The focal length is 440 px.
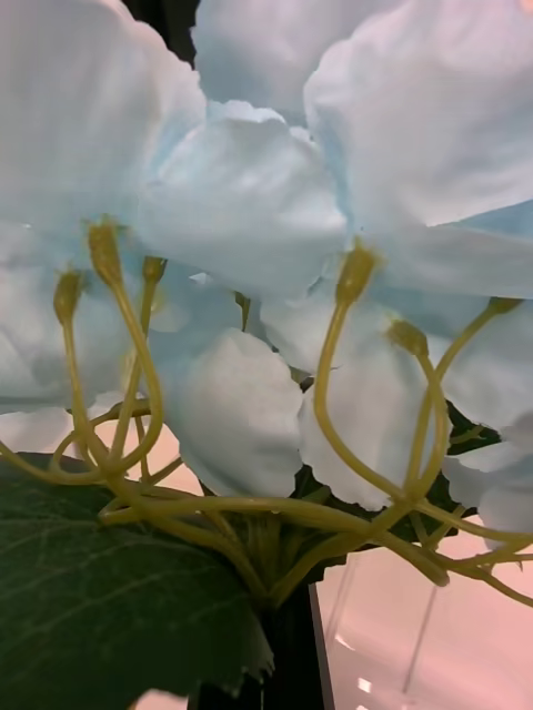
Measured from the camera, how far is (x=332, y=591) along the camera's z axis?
272 millimetres

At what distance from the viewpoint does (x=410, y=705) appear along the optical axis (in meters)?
0.249

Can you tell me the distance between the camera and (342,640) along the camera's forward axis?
10.45 inches

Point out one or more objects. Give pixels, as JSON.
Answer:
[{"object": "blue flower", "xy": [255, 212]}]

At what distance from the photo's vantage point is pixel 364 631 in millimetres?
263

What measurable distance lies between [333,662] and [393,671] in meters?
0.035

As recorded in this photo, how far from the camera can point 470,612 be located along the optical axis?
248mm

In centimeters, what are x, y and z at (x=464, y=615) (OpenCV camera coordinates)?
(11.6, 15.1, 24.9)

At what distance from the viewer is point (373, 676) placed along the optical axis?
0.844 ft

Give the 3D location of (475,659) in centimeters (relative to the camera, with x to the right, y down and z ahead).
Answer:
(12.0, 17.3, 24.4)

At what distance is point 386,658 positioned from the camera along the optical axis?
0.843 ft

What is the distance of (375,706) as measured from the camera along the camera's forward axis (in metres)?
0.254
